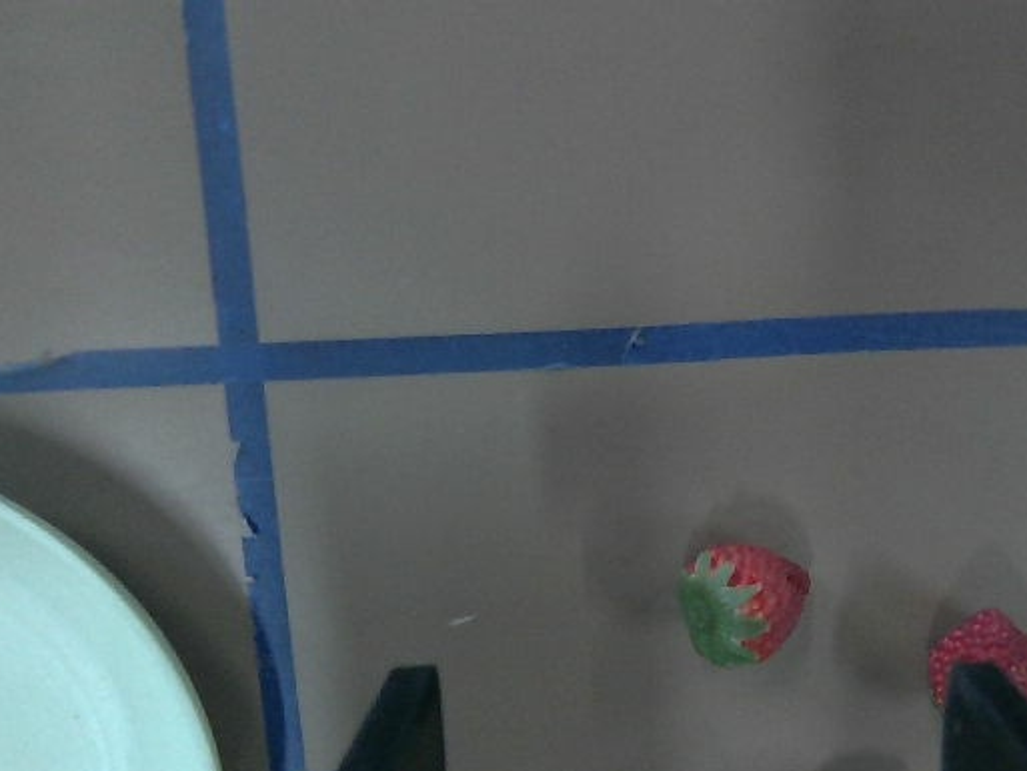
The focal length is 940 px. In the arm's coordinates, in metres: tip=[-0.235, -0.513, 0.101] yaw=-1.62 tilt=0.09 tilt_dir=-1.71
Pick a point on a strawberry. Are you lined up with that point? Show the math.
Strawberry: at (743, 595)
Going straight down, the gripper lands at: (642, 544)
Gap right in the image ≈ 0.023 m
Gap up in the image ≈ -0.007 m
Image right, in the arm's axes = (cos(yaw), sin(yaw)) = (cos(-1.62), sin(-1.62)) = (-0.049, -0.999)
Image up, in the arm's axes = (-sin(yaw), cos(yaw)) = (0.999, -0.049)
Move = gap right × image right + gap up × image up = 0.023 × (-0.049, -0.999) + (-0.007) × (0.999, -0.049) = (-0.008, -0.023) m
Goal = tip + move = (-0.235, -0.513) + (-0.008, -0.023) = (-0.243, -0.536) m
Length of the move = √((-0.008)² + (-0.023)²) = 0.024 m
Lined up (within 0.02 m)? 0.024 ≥ 0.02, so no
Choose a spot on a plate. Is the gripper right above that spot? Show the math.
Plate: at (91, 739)
Going straight down, the gripper lands at: (642, 544)
Gap right in the image ≈ -0.148 m
Gap up in the image ≈ -0.047 m
Image right, in the arm's axes = (cos(yaw), sin(yaw)) = (cos(-1.62), sin(-1.62)) = (-0.049, -0.999)
Image up, in the arm's axes = (-sin(yaw), cos(yaw)) = (0.999, -0.049)
Move = gap right × image right + gap up × image up = -0.148 × (-0.049, -0.999) + (-0.047) × (0.999, -0.049) = (-0.040, 0.150) m
Goal = tip + move = (-0.235, -0.513) + (-0.040, 0.150) = (-0.275, -0.363) m
Length of the move = √((-0.040)² + 0.150²) = 0.155 m
Lined up (within 0.02 m)? 0.155 ≥ 0.02, so no
